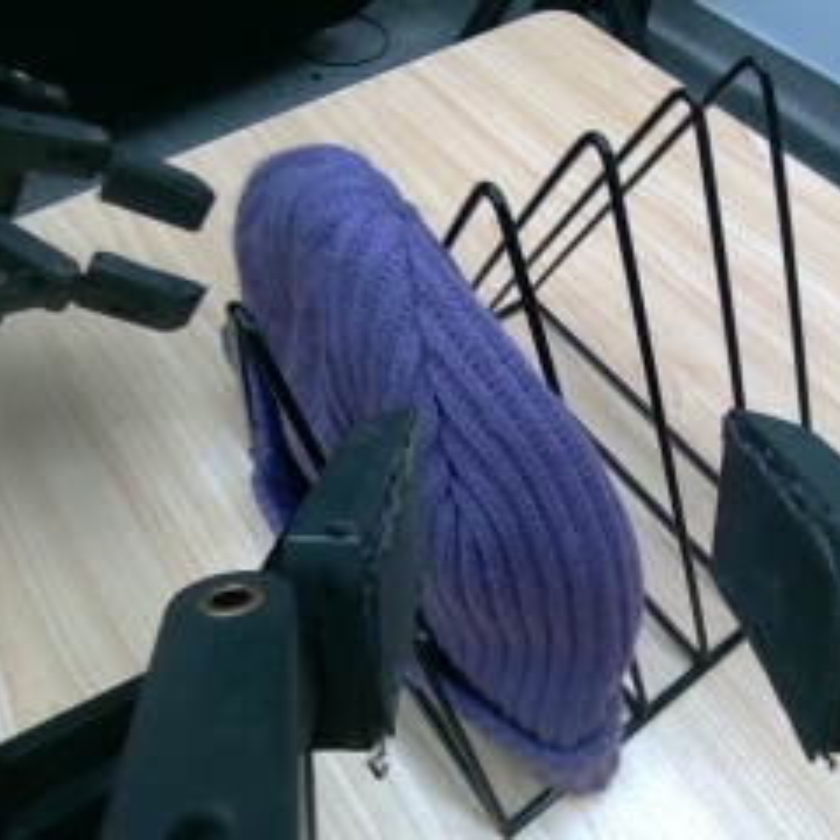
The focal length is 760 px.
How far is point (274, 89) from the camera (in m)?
1.53
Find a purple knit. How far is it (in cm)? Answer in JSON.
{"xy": [386, 341], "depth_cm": 16.0}
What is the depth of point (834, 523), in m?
0.07
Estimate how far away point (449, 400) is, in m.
0.16
